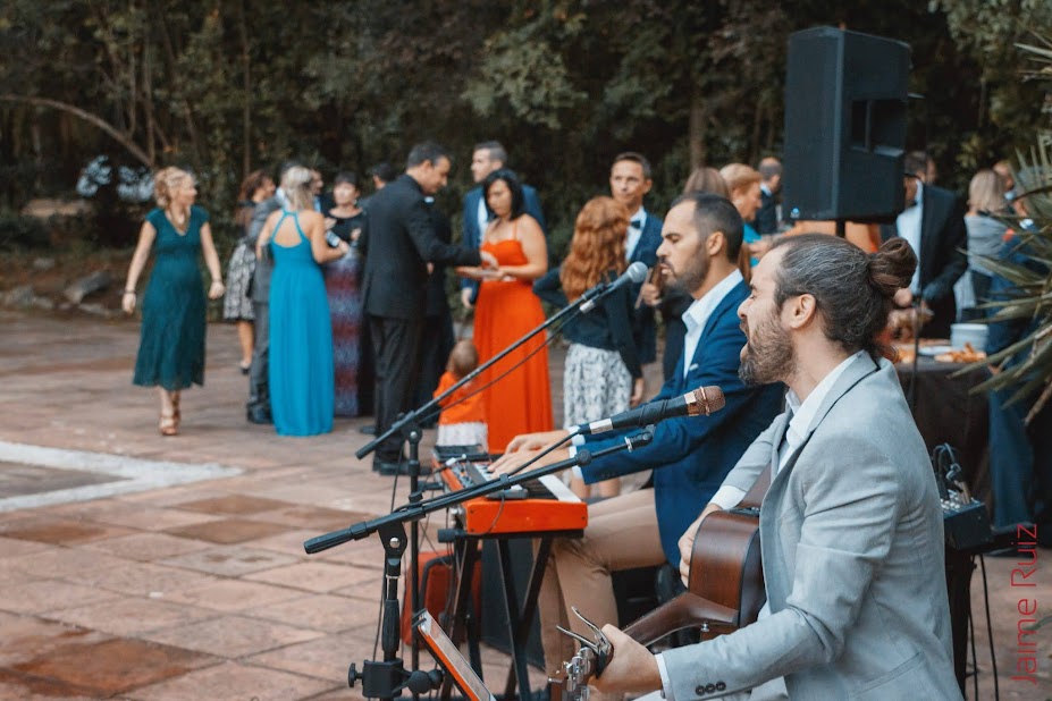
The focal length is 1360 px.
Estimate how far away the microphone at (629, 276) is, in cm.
428.1
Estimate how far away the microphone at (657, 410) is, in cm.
300.8
